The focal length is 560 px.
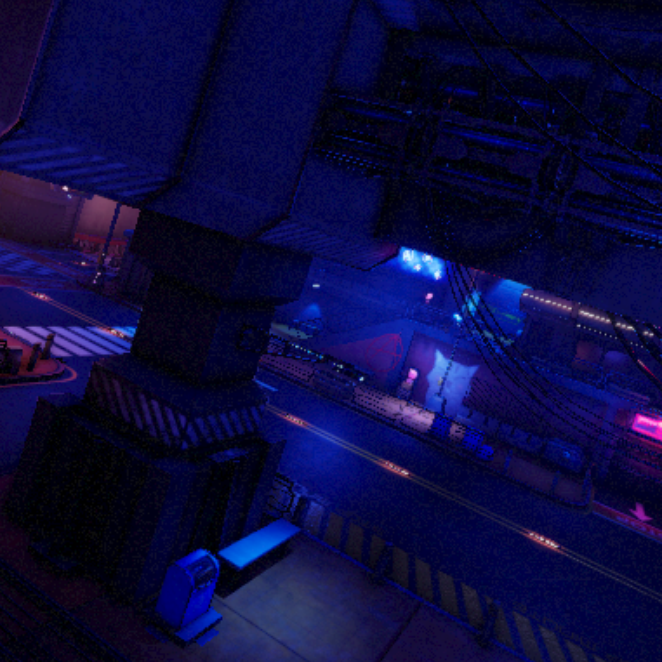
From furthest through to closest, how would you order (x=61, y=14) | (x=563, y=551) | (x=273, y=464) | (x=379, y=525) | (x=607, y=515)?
(x=607, y=515) → (x=563, y=551) → (x=379, y=525) → (x=273, y=464) → (x=61, y=14)

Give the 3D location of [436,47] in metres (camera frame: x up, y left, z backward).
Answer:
(5.93, -2.24, -10.95)

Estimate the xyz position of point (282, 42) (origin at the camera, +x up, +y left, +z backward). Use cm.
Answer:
(532, 85, -997)

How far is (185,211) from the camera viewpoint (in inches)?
421

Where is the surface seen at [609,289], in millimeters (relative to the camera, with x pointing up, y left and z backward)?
(931, -6137, -11502)

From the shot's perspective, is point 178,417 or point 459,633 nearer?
point 178,417

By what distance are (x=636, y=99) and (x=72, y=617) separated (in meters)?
12.6

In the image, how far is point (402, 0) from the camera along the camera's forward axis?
395 inches

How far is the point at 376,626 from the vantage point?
13.1 m

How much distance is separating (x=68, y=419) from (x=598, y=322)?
31137 mm

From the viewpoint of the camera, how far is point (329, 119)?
10462 mm

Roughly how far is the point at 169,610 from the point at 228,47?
10438 mm

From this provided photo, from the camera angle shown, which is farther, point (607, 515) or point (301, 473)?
point (607, 515)

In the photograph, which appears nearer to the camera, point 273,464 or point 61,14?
point 61,14

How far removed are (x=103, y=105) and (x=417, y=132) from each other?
5132 mm

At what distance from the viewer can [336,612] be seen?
43.2ft

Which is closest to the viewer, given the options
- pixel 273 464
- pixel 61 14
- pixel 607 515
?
pixel 61 14

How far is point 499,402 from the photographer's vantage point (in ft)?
106

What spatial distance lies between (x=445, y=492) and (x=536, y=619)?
718cm

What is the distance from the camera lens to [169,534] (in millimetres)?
12007

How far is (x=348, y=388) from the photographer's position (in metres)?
30.2

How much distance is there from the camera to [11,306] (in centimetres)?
2986

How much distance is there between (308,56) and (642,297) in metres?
8.44
